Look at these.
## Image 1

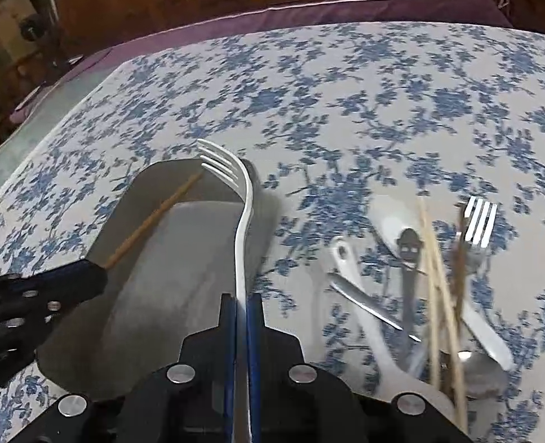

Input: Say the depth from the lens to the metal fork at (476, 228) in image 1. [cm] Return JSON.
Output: {"result_cm": 23.7}
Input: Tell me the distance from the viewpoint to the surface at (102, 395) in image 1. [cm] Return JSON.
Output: {"result_cm": 21.9}
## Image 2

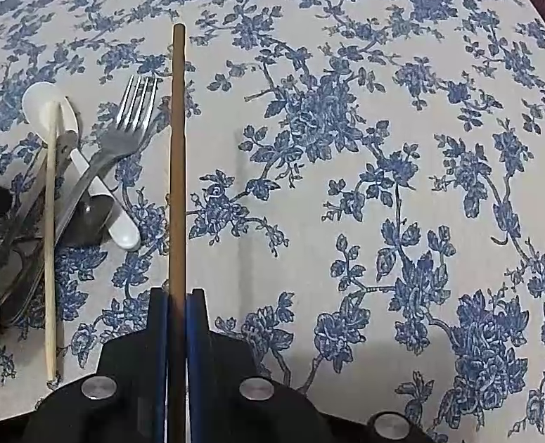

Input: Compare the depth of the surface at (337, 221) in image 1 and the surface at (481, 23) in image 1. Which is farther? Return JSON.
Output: {"result": "surface at (481, 23) in image 1"}
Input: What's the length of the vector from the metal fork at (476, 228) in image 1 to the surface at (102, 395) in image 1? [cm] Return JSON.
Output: {"result_cm": 31.4}
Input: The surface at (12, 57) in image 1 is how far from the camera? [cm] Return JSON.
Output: {"result_cm": 131.4}
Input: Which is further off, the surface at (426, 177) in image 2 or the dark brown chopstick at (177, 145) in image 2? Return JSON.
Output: {"result": "surface at (426, 177) in image 2"}
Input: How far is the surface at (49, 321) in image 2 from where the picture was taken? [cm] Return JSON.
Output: {"result_cm": 19.1}
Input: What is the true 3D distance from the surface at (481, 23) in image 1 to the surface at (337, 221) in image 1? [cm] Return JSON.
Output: {"result_cm": 86.4}
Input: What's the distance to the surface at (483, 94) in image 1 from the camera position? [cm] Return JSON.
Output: {"result_cm": 33.7}
